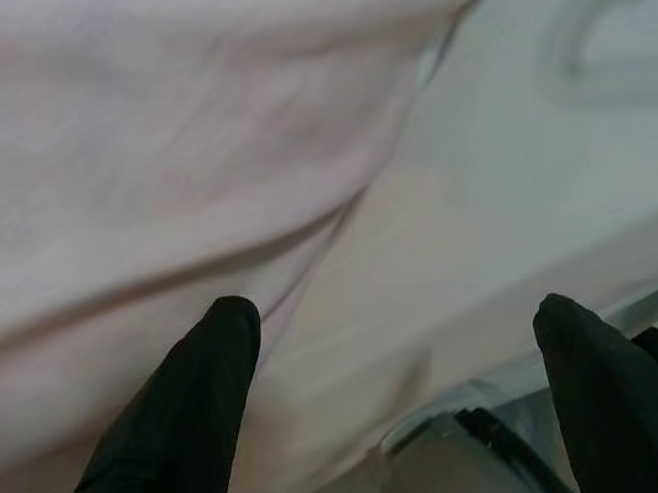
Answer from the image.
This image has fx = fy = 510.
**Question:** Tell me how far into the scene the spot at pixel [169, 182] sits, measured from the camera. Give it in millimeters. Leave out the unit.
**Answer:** 105

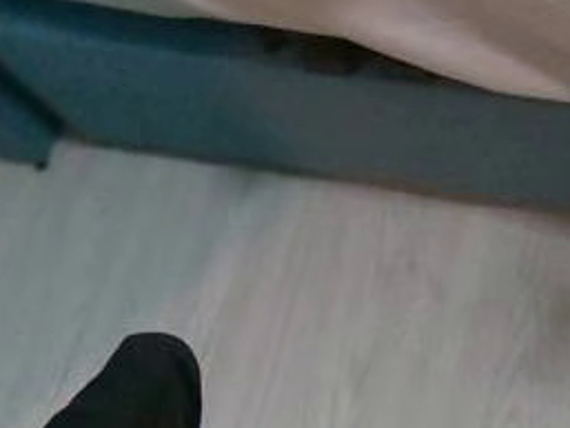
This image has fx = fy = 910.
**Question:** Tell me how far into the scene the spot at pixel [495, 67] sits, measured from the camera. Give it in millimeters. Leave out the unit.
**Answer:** 529

